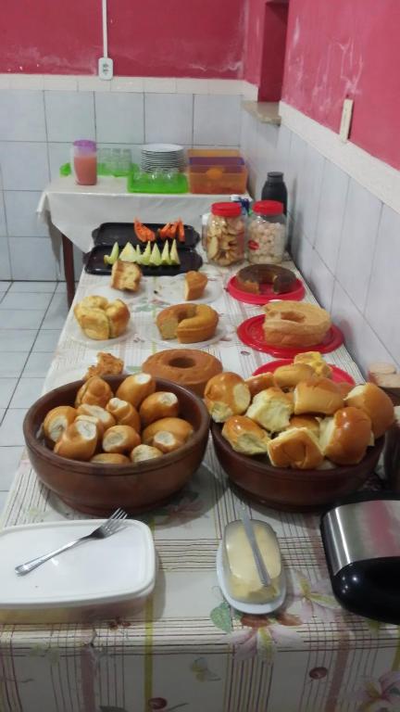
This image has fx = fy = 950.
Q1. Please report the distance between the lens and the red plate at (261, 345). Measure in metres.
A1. 2.33 meters.

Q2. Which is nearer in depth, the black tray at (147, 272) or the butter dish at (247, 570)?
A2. Should be the butter dish.

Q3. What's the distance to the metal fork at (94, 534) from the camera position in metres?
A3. Somewhere near 1.57 meters.

